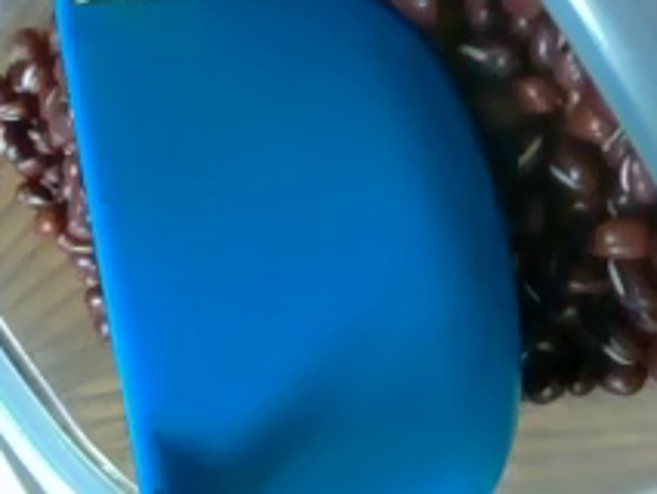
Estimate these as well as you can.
Q: Which of the spot at 448,32 or the spot at 97,325 is the shorter distance from the camera?
A: the spot at 448,32
Q: Which of the spot at 368,125 or the spot at 63,267 is the shorter distance from the camera?
A: the spot at 368,125
Q: Which of the spot at 66,307 or the spot at 405,91 is the shorter distance from the camera?
A: the spot at 405,91
Q: Find the distance between the spot at 550,149 and the camera. Roughly is fine.
A: 124 millimeters
